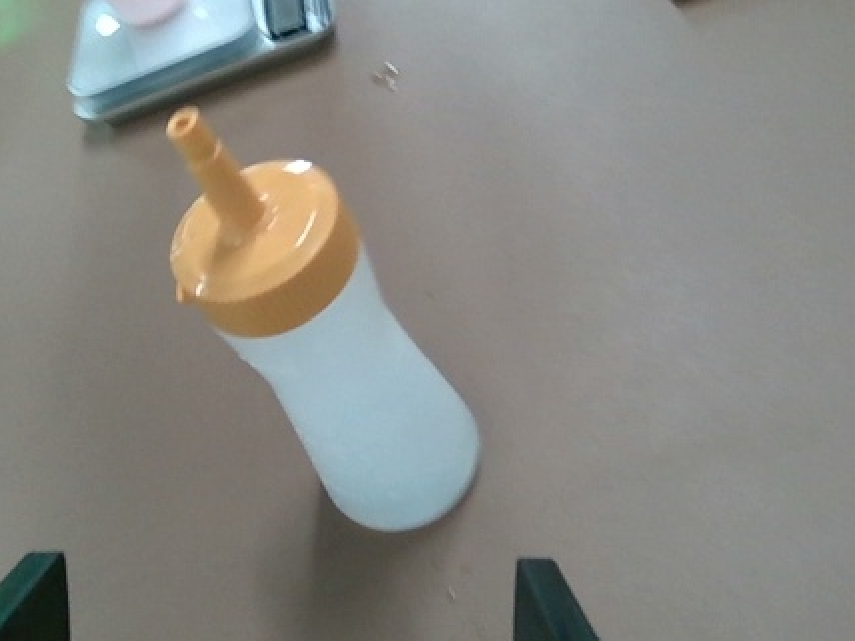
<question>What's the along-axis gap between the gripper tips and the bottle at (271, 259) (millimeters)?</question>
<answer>about 50 millimeters</answer>
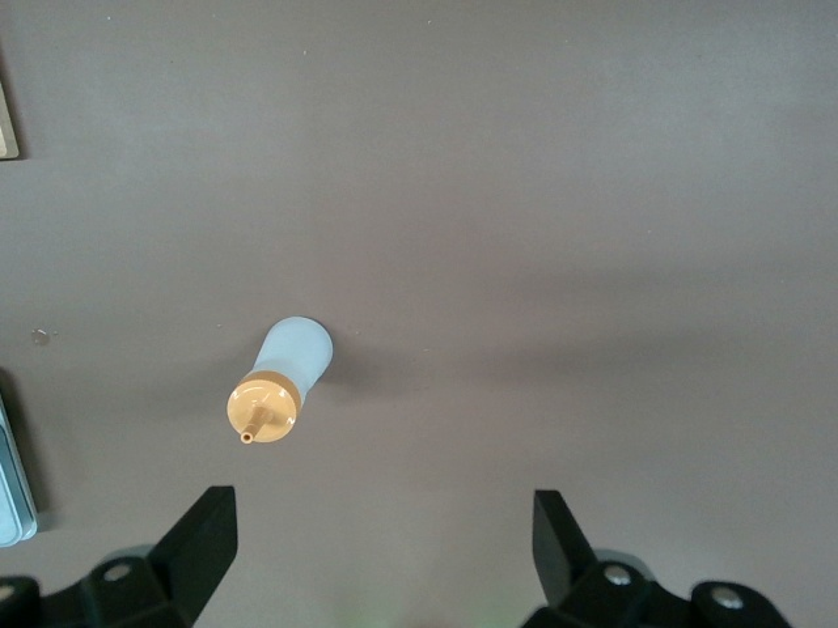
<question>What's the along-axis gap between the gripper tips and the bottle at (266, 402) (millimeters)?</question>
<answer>about 215 millimeters</answer>
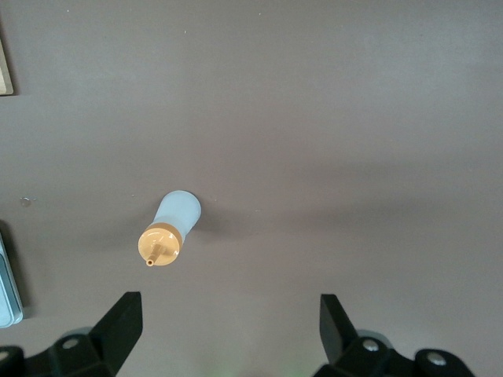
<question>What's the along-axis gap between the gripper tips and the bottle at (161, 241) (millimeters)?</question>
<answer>about 215 millimeters</answer>
